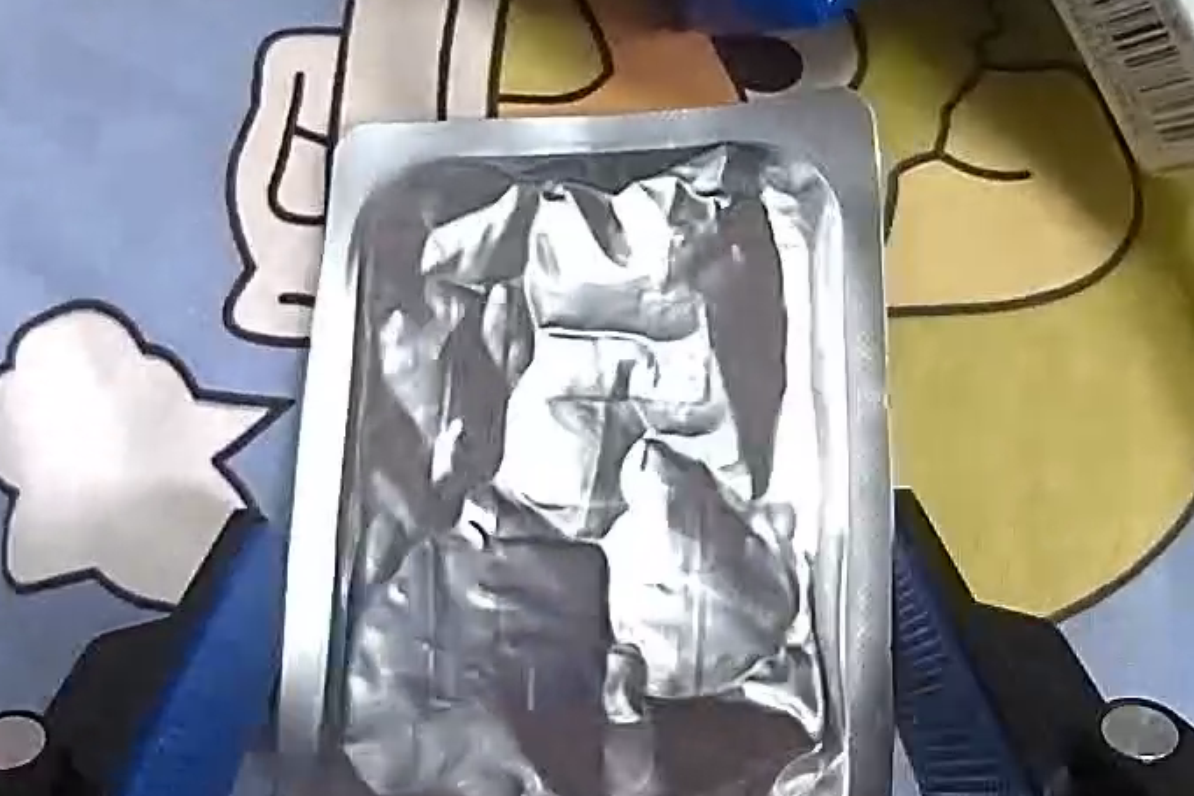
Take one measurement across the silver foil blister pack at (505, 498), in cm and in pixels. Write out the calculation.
Real size ≈ 6.4 cm
Edges: (298, 486), (889, 522)
Apparent size = sqrt((889 - 298)^2 + (522 - 486)^2) = 592 px
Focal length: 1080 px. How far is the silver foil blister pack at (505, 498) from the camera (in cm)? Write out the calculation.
Depth = focal length * real size / apparent size = 1080 * 6.4 / 592 = 11.7 cm
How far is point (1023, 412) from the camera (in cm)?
12.6
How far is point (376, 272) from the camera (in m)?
0.126
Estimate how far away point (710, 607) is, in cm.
10.3
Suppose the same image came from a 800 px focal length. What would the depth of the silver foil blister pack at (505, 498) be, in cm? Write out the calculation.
Depth = focal length * real size / apparent size = 800 * 6.4 / 592 = 8.6 cm
